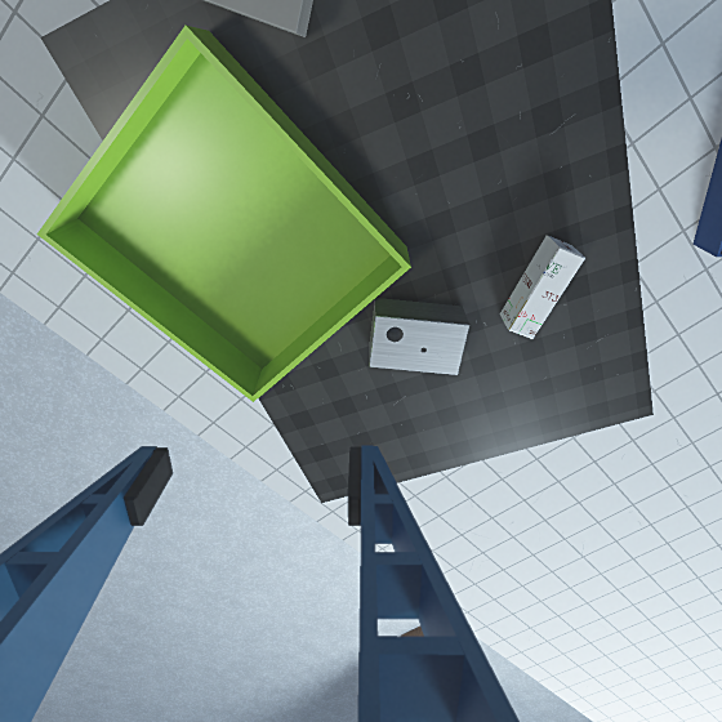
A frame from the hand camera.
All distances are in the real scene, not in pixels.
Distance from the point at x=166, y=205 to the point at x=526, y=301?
9.8 in.

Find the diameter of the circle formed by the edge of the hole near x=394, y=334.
0.5 in.

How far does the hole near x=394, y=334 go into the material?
0.6 in.

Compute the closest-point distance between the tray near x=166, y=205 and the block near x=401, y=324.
0.5 in.

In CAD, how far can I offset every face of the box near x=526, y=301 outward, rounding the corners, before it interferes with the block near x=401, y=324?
1.1 in.

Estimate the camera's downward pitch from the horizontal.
59 degrees.

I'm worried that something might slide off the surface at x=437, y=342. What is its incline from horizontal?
0 degrees.

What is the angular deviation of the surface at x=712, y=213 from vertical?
0 degrees.

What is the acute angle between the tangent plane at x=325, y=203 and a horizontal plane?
0 degrees.

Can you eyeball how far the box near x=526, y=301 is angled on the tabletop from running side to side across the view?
69 degrees.

